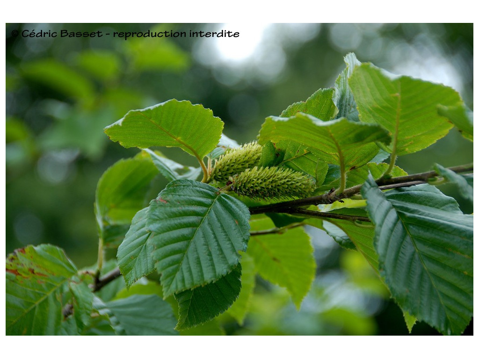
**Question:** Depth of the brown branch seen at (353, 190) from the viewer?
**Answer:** 25.5 centimetres

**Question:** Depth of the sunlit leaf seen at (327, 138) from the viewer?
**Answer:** 24.5 centimetres

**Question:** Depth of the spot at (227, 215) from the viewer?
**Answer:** 25.5 centimetres

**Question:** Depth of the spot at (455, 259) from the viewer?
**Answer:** 24.0 centimetres

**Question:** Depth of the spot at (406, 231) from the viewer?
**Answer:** 24.5 centimetres

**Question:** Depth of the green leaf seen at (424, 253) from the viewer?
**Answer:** 24.2 centimetres

